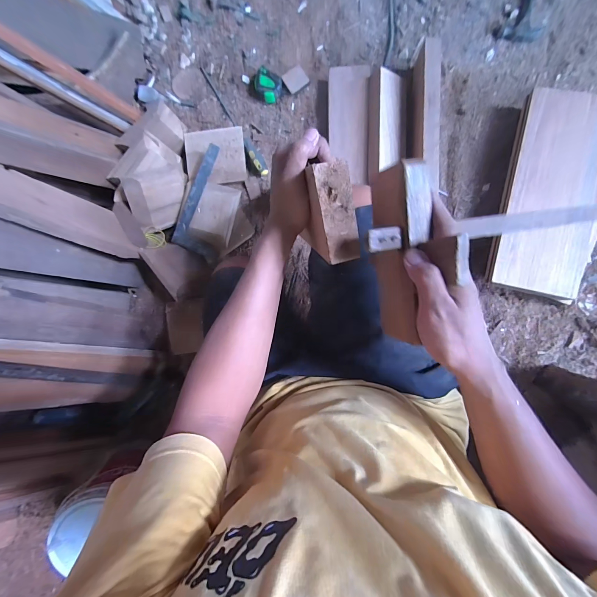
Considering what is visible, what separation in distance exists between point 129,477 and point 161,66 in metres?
0.94

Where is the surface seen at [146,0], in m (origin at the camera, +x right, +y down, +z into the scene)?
(-0.400, -0.782, 0.757)

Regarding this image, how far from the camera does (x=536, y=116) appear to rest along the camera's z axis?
0.66 m

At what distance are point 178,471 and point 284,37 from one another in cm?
97.9

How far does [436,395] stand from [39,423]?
753 mm

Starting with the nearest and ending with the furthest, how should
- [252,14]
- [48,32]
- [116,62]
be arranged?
1. [48,32]
2. [116,62]
3. [252,14]

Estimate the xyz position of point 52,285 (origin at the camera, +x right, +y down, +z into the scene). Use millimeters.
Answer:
(-502, -27, 589)

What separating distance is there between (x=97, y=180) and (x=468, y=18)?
1001 mm

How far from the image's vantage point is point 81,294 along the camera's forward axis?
0.63 meters

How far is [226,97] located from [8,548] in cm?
139.2

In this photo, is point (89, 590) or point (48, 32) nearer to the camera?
point (89, 590)

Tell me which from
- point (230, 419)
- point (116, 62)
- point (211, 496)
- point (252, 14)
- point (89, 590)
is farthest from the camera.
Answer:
point (252, 14)

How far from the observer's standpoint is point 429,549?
0.625 feet

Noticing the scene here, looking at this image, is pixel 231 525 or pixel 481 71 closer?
pixel 231 525

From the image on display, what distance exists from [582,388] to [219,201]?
0.85 metres

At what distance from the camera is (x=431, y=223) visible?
0.28m

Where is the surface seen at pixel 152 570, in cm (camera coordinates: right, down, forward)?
(-9.7, 18.1, 19.2)

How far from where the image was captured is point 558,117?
651 millimetres

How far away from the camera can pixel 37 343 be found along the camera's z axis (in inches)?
19.45

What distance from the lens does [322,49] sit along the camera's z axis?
0.76 meters

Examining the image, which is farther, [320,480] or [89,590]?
[320,480]

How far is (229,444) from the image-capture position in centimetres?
33.9

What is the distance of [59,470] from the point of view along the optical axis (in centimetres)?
69.9
